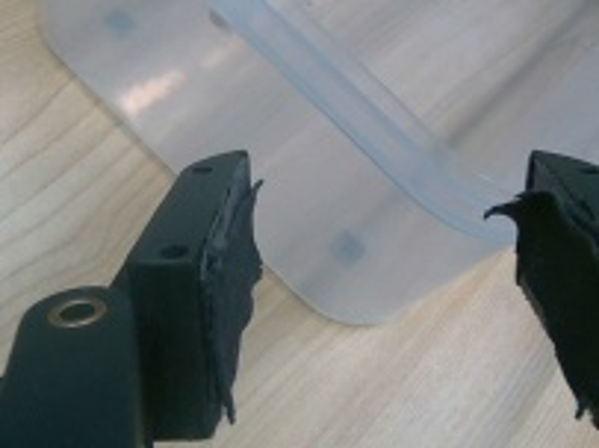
How far does the spot at column 370, row 219 lie from the point of view of this shot in cm? No need to be exact. Write numbers in words.
=> Seventeen centimetres.
Depth to the spot at column 570, row 69, please. Report lengths in cm. No need to be exact. Write numbers in words.
=> Thirty-one centimetres.
What distance separates the spot at column 57, row 60 from the camera in cm? No need to be exact. Write numbers in words.
=> Twenty-three centimetres.
I'd like to know the distance between the spot at column 570, row 69 and the spot at column 122, row 10. Report lengths in cm. No need to be exact. Write numbers in words.
=> Twenty-three centimetres.
What distance is the spot at column 320, row 72 from the camera at in cm? No need to be exact. Write numbers in words.
=> Thirteen centimetres.
